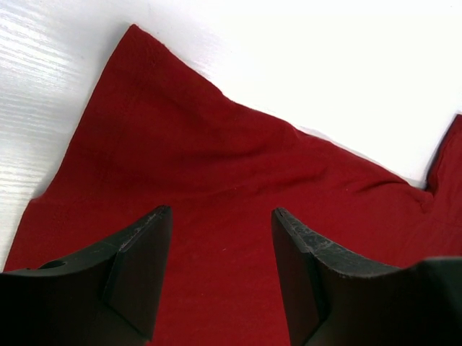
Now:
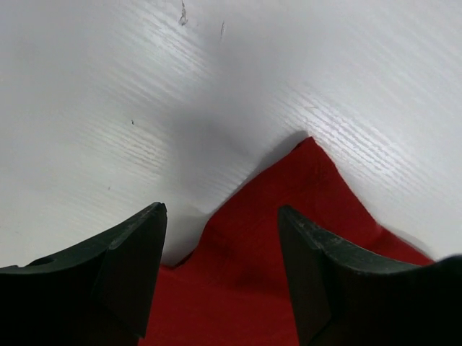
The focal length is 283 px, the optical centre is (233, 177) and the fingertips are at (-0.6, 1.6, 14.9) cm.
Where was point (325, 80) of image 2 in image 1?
out of view
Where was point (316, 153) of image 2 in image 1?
[143, 36]
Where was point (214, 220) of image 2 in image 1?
[77, 137]
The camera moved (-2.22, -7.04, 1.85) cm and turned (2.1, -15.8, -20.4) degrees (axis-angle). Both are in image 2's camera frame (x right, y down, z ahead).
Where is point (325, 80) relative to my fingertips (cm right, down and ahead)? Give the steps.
Match in image 1: out of view, so can't triangulate
Estimated depth ≈ 14.5 cm
Right of the camera = (x - centre x) × depth / focal length = (325 - 233) × 14.5 / 283 = 4.7 cm
Down from the camera = (y - centre y) × depth / focal length = (80 - 177) × 14.5 / 283 = -5.0 cm
Offset = (right, down, depth) - fingertips = (4.7, -5.0, 14.5) - (-0.6, 1.6, 14.9) = (5.3, -6.6, -0.4) cm
Is that point where the fingertips would close? no
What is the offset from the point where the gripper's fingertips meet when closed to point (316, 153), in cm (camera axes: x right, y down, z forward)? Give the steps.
Match in image 1: (143, 36)
Lens distortion: small
Corrected for the turn = (143, 36) rotated by (-2.1, 15.8, 20.4) degrees = (273, 44)
Disparity in y = 44 - 153 = -109 px
Pixels from centre = 44 - 177 = -133 px
Depth = (focal length × move down - pixels from centre × move ahead) / disparity = (283 × (-7.04) - (-133) × 1.85) / (-109) = (-1992.32 - (-246.05)) / (-109) = -1746.27 / (-109) = 16.0 cm
Right of the camera = (x - centre x) × depth / focal length = (316 - 233) × 16.0 / 283 = 4.7 cm
Down from the camera = (y - centre y) × depth / focal length = (153 - 177) × 16.0 / 283 = -1.4 cm
Offset = (right, down, depth) - fingertips = (4.7, -1.4, 16.0) - (-0.6, 1.6, 14.9) = (5.3, -3.0, 1.1) cm
Is that point where the fingertips would close? no
